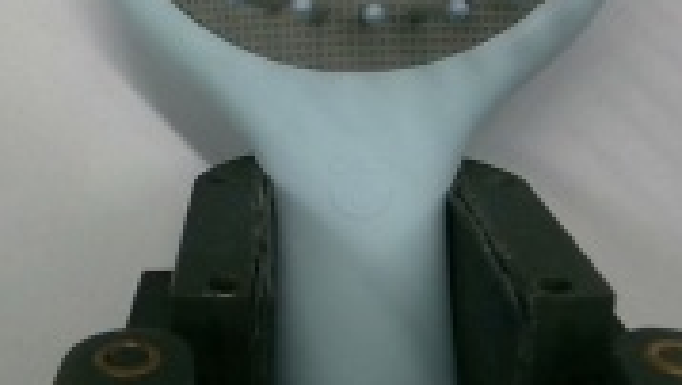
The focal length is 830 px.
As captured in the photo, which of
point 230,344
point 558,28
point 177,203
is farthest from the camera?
point 177,203

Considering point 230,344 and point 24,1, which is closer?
point 230,344

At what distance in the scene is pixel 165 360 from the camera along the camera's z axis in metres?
0.069

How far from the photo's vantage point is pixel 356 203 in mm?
90

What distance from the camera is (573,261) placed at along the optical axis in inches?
3.10

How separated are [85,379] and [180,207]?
5.2cm

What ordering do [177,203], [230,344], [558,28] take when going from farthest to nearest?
[177,203] > [558,28] > [230,344]

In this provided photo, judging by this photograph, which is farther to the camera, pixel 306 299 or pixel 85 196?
pixel 85 196

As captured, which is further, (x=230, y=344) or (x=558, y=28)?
(x=558, y=28)

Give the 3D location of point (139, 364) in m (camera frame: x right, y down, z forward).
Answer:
(-0.017, 0.015, 0.069)

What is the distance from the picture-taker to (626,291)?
11.9 centimetres

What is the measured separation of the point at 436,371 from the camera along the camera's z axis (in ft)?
0.296

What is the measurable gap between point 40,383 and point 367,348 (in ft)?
0.163

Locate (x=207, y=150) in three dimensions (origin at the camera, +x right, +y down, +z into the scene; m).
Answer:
(-0.019, -0.006, 0.117)

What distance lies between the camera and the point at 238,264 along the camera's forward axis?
76 millimetres

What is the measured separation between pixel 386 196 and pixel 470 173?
11mm

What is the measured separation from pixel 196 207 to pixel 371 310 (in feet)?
0.071

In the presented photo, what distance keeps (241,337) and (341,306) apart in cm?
1.9

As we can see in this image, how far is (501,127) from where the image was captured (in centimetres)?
12.1

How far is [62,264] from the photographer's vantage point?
0.369ft

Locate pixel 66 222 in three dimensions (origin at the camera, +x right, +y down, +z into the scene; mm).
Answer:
(-39, 4, 113)

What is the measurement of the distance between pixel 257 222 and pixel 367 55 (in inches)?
0.92

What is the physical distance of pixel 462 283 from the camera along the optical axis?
8.8 cm
